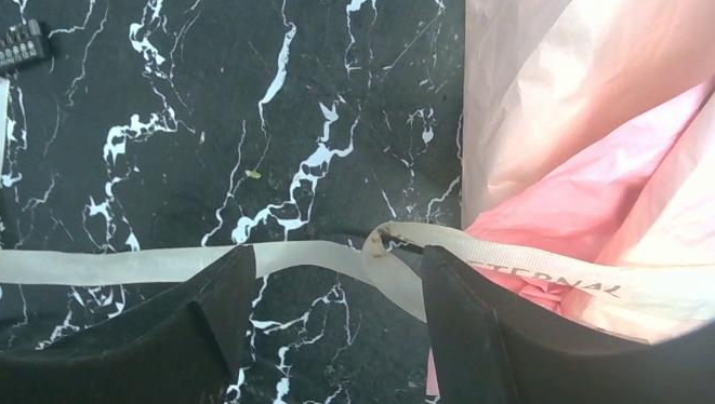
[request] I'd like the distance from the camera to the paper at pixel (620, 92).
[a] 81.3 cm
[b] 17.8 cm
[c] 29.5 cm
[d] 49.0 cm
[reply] b
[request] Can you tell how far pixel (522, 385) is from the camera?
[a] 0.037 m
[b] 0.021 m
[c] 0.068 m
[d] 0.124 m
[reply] c
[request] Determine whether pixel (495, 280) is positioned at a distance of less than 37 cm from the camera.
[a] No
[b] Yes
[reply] b
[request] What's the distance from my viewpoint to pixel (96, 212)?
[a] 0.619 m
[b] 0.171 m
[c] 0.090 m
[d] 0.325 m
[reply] d
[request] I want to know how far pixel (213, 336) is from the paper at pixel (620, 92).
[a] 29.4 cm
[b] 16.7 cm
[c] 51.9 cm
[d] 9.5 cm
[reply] b
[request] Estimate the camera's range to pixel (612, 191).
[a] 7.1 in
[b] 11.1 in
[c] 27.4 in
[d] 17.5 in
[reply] a
